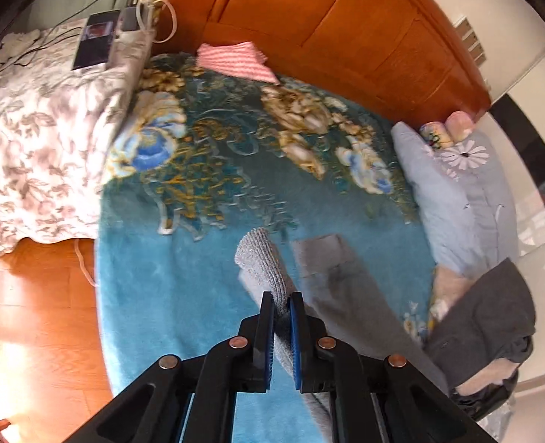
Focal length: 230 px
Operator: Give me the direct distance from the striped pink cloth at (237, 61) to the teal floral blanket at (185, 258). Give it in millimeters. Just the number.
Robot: 485
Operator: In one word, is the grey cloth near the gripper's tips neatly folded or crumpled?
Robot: Crumpled
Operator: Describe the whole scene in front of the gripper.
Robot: A bed with a teal floral cover stands against a reddish-brown wooden board, with a glossy orange-brown floor to the left. Grey cloth lies on the bed near the black gripper, and a pillow and more dark fabric are on the right. A pale floral cloth covers a surface in the upper left, with a phone and cables on it.
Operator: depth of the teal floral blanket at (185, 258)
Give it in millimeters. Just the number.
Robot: 260
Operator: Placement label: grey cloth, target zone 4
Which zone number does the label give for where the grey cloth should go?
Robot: The label says the grey cloth should go in zone 4.
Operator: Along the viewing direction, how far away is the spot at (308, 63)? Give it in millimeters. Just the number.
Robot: 558
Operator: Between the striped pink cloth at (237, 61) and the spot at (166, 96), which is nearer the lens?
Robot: spot at (166, 96)
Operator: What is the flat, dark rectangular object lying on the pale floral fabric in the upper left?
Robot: A smartphone
